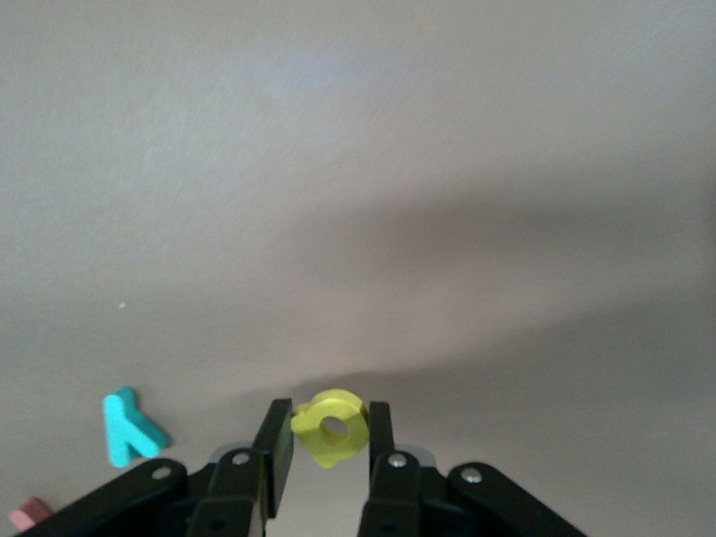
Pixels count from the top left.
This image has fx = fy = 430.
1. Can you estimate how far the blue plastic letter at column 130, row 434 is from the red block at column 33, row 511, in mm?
71 mm.
